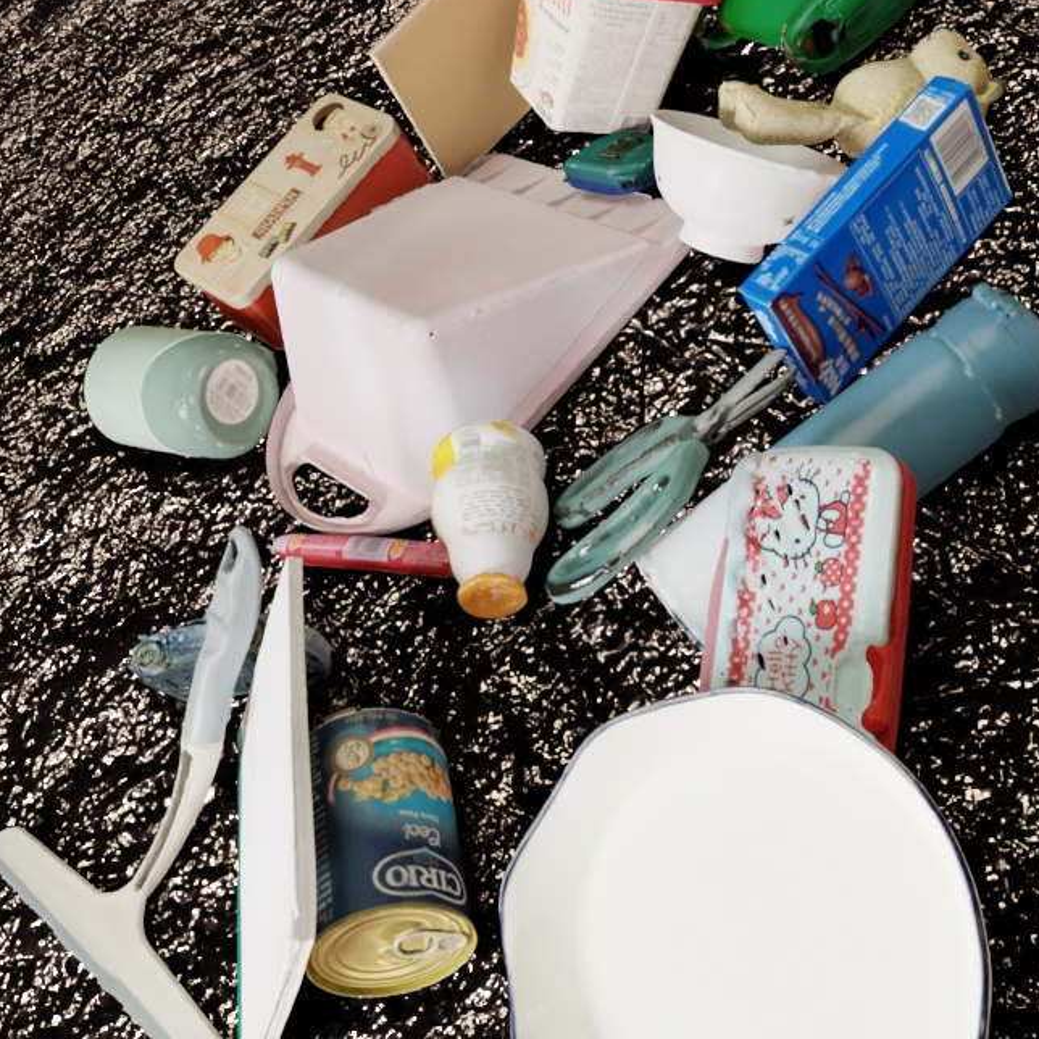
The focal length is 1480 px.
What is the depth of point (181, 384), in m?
0.941
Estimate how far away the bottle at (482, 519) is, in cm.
78.9
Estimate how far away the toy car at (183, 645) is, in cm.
82.7
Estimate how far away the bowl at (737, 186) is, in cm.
84.0
